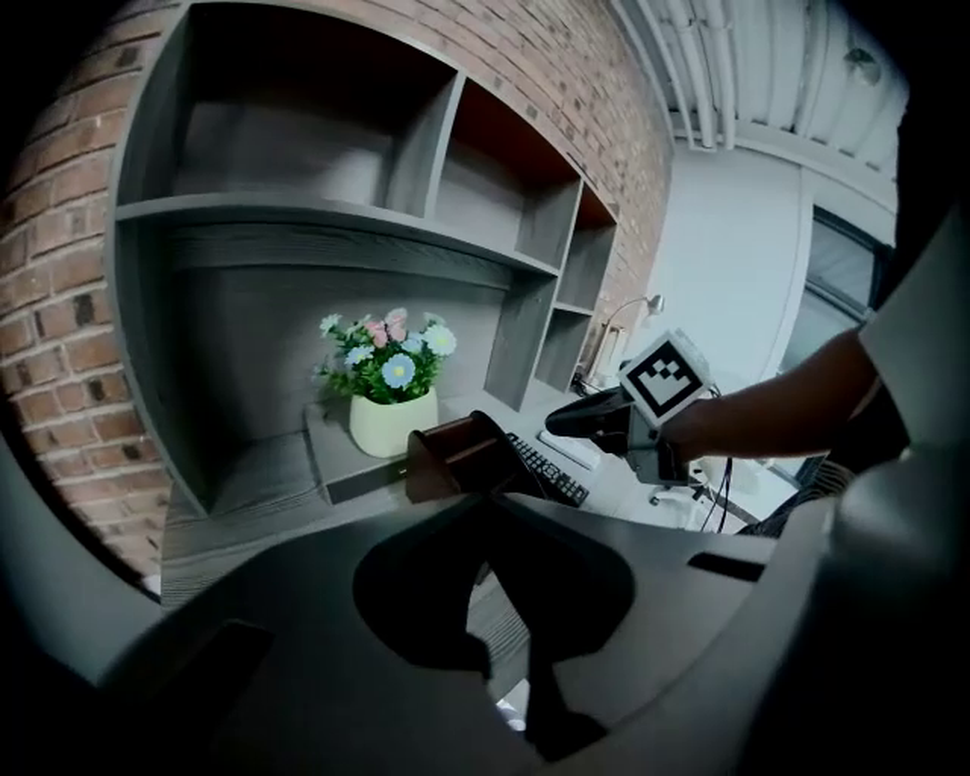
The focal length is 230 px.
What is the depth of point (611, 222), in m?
0.508
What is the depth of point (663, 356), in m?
0.173
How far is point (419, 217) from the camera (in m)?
0.222
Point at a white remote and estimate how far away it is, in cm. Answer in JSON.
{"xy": [567, 446], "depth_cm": 45.4}
